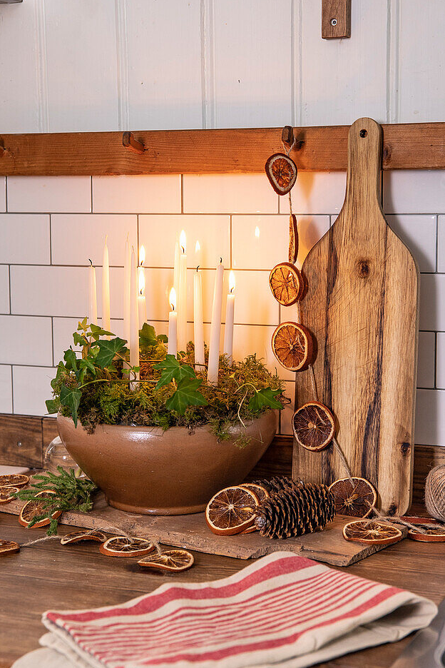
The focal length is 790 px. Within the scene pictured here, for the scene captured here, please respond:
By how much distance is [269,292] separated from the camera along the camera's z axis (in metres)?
1.25

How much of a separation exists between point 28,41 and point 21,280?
16.2 inches

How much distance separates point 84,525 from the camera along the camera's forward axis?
3.55 ft

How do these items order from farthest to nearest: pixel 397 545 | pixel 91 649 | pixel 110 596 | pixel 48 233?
pixel 48 233 > pixel 397 545 > pixel 110 596 > pixel 91 649

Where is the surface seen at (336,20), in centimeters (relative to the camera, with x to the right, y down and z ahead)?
(17, -46, 115)

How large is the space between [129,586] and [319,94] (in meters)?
0.75

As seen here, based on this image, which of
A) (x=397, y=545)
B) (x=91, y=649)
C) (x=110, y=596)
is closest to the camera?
(x=91, y=649)

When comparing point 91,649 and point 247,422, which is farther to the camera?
point 247,422

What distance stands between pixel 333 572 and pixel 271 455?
1.32ft

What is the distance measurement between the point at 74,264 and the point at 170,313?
344 millimetres

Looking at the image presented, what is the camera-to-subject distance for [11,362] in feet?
4.63

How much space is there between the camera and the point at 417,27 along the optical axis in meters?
1.13

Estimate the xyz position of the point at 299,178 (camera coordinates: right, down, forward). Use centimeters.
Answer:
(12, -24, 121)

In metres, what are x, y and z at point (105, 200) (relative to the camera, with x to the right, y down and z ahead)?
(-0.20, -0.22, 1.32)

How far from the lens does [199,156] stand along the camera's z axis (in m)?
1.22

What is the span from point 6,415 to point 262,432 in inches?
22.1

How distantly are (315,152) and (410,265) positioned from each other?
22 cm

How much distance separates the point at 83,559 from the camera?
977mm

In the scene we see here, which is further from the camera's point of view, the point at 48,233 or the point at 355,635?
the point at 48,233

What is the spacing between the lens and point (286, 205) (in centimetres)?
122

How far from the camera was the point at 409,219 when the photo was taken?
1163 mm

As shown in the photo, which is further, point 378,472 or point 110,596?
point 378,472

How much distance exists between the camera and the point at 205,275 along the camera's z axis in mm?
1279
